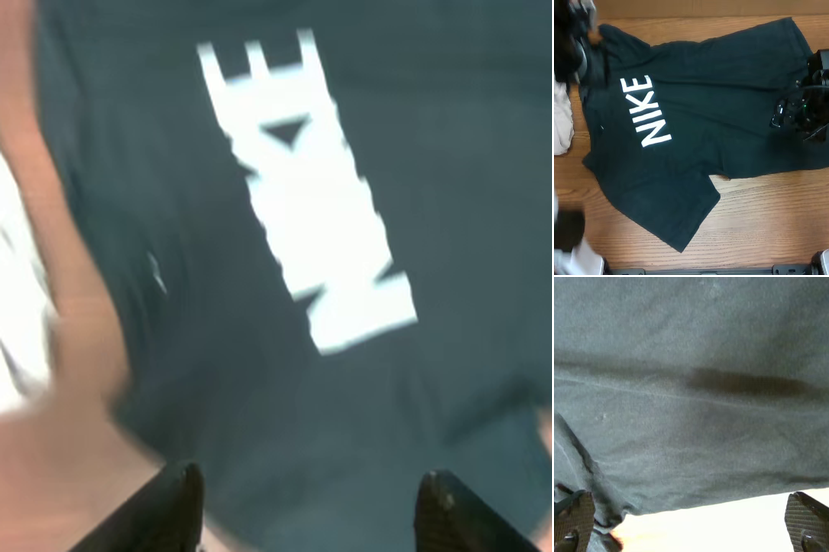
From where the picture was taken, the T-shirt near (527, 214) is about 42.2 centimetres away.
Relative to the jaws, the side-to-side position of the T-shirt near (527, 214) is 16.9 centimetres to the right.
